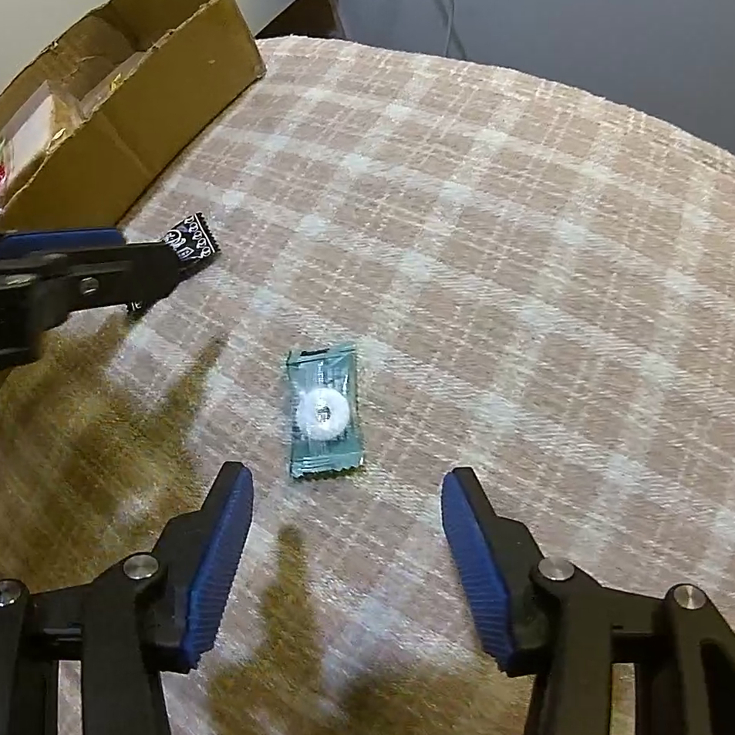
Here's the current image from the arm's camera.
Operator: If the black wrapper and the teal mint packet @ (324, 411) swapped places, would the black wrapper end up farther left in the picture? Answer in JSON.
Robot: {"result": "no"}
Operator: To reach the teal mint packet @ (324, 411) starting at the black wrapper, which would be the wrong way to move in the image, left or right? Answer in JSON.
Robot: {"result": "left"}
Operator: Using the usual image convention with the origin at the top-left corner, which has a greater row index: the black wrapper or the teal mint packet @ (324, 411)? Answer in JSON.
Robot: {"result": "the teal mint packet"}
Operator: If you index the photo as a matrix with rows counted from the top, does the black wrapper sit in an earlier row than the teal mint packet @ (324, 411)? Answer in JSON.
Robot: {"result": "yes"}
